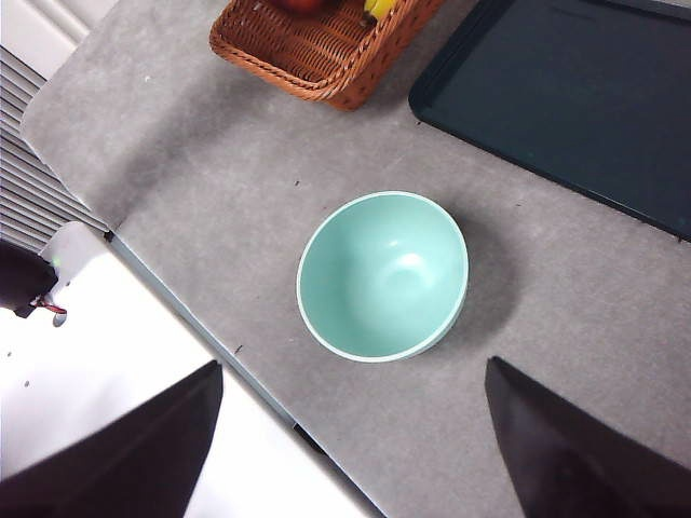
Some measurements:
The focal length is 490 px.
Q1. Which object is closer to the gripper's fingertips in 3D space, the tray at (563, 109) or the basket at (312, 48)?
A1. The tray.

Q2. Which direction on screen, down or up, brings the bowl at (382, 275) to the basket at (312, 48)?
A2. Up.

Q3. In the photo, do the fingertips sit to the right or to the left of the bowl at (382, 275)?
A3. Left.

